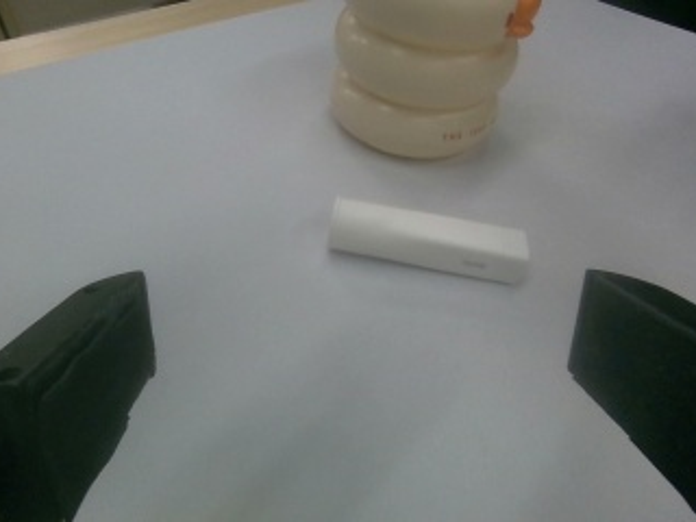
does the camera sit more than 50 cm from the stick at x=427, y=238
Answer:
No.
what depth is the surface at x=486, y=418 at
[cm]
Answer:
The surface at x=486, y=418 sits about 17.8 cm away.
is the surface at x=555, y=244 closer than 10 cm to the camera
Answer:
No.
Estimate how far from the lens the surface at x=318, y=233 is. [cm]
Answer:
Estimated at 23.2 cm.
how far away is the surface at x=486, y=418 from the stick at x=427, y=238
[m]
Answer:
My estimate is 0.078 m.
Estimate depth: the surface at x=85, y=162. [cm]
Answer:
It's 24.7 cm away.
